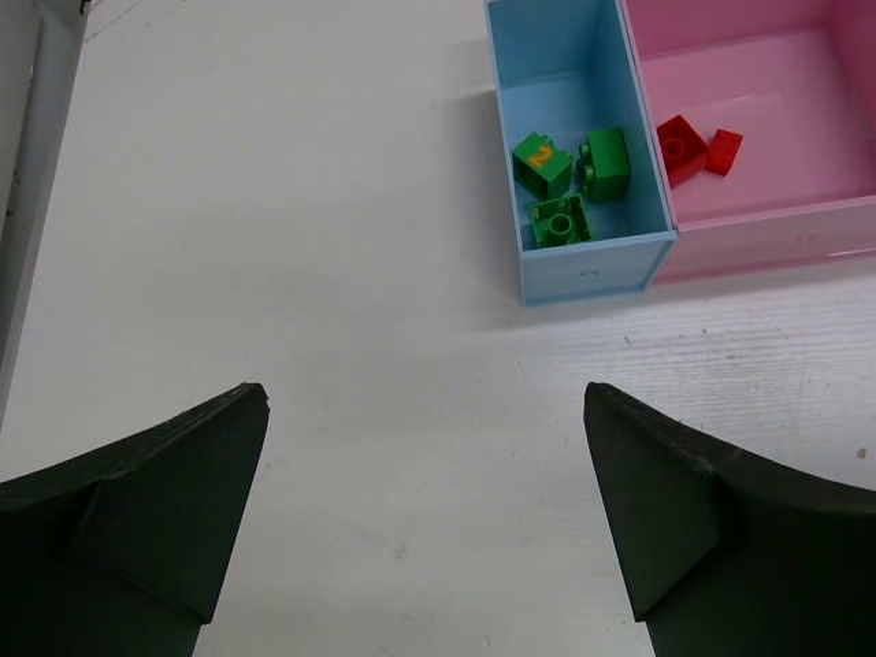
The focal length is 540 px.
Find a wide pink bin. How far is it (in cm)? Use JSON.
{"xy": [776, 71], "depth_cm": 34.2}
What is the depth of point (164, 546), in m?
0.098
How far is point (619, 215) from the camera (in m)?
0.333
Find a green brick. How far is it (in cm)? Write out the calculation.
Position in the image: (542, 167)
Opposite edges: (518, 146), (569, 188)
Apparent span = sqrt((569 - 518)**2 + (188 - 146)**2) = 66 px
Real span ~ 4.1 cm
Distance from the camera = focal length * real span / apparent span = 540 * 4.1 / 66 = 33.5 cm
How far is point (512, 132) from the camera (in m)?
0.360
